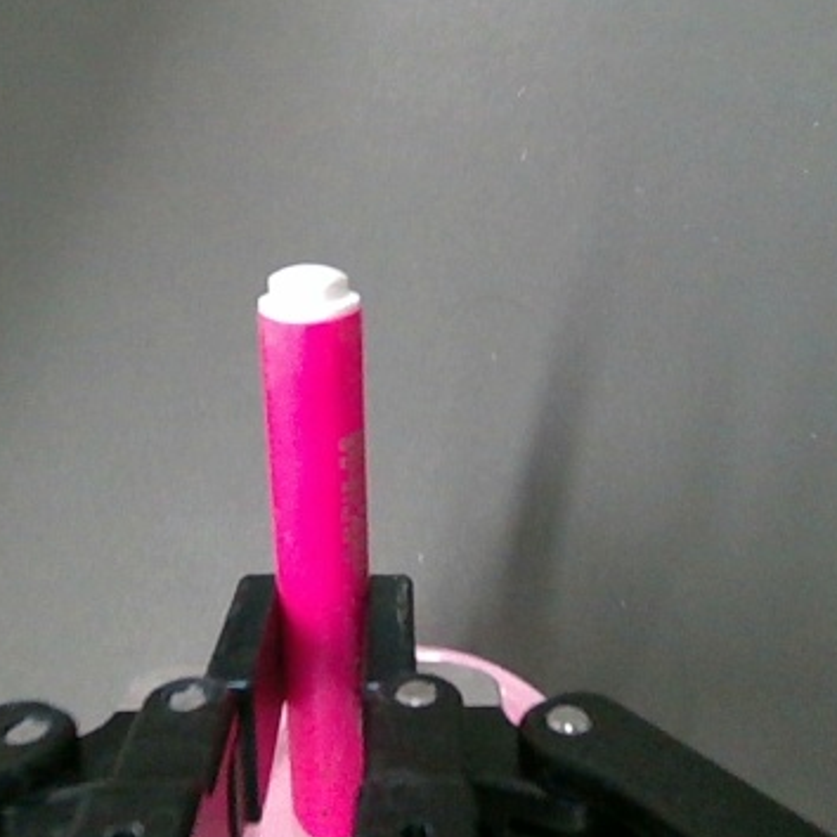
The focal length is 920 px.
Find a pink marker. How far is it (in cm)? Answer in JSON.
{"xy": [308, 313], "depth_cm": 13.0}
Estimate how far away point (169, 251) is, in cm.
34.8
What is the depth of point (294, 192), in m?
0.351
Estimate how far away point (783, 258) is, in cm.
32.1
